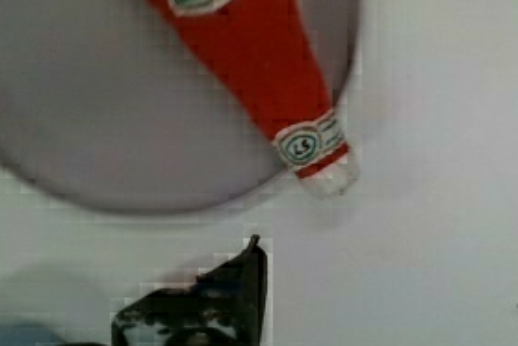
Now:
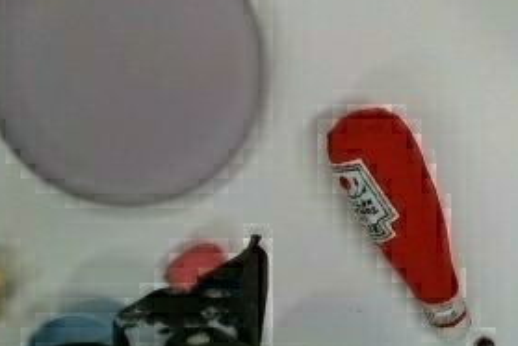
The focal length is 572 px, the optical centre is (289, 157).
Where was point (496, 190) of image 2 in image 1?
[488, 195]
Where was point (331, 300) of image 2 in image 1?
hidden
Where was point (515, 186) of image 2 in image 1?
[516, 194]
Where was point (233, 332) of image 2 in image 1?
on the gripper
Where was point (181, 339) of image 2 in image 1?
on the gripper
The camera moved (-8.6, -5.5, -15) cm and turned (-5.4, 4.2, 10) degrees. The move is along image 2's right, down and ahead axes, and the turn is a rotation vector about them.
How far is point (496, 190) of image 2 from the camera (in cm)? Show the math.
Same point in image 1: (488, 195)
Lens distortion: small
Without the rotation = (488, 195) rotated by (5.4, -4.2, -10) degrees = (441, 110)
Shift in y = 110 - 190 = -80 px
Pixels from centre = 110 - 157 = -47 px
Depth = (focal length * move down - pixels from centre * move ahead) / shift = (572 * (-5.5) - (-47) * (-15)) / (-80) = (-3146 - 705) / (-80) = -3851 / (-80) = 48.1 cm
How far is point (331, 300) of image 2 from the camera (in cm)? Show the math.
Same point in image 1: hidden, so can't triangulate
Depth: about 47.1 cm
